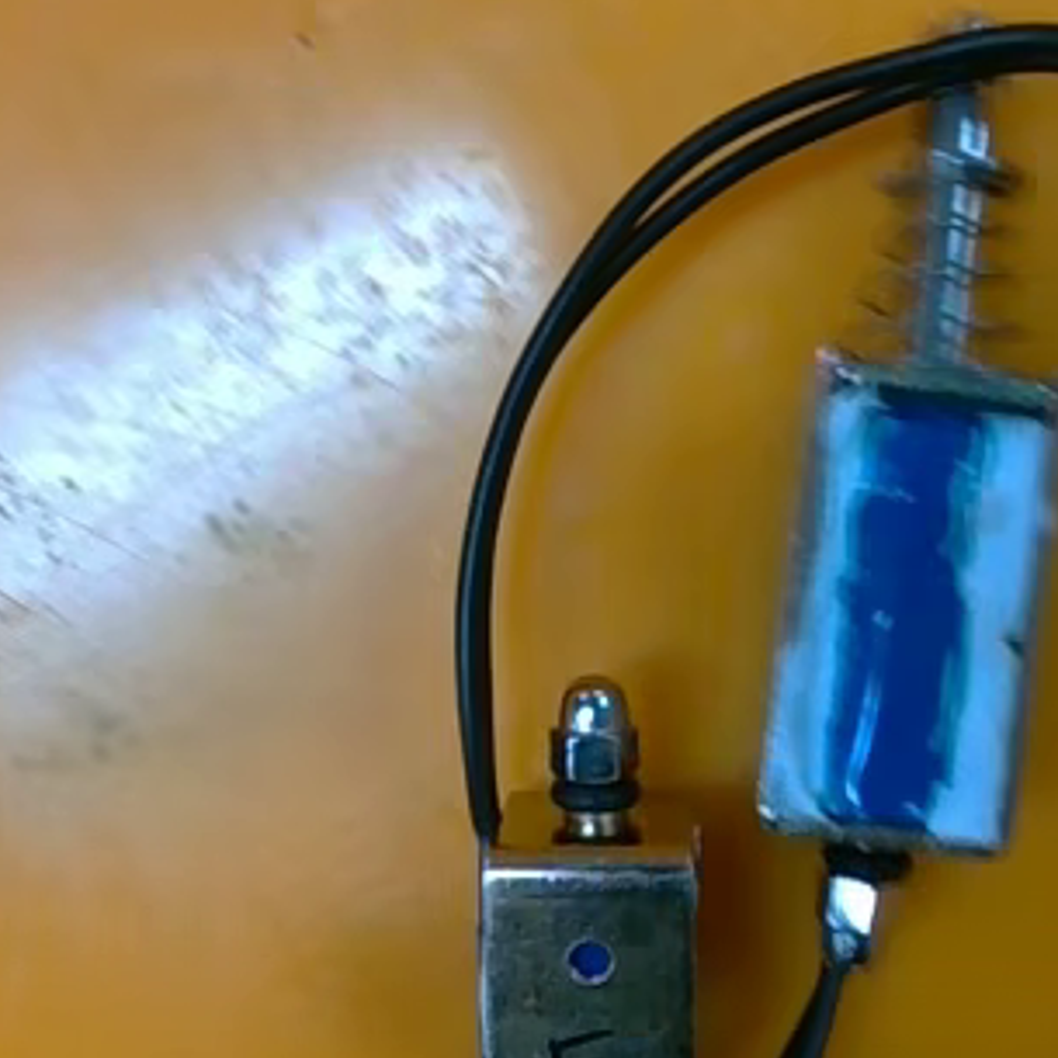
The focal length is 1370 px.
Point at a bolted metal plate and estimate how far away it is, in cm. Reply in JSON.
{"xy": [587, 986], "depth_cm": 8.7}
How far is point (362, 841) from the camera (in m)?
0.101
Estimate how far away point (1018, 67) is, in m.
0.089
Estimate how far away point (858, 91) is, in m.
0.090
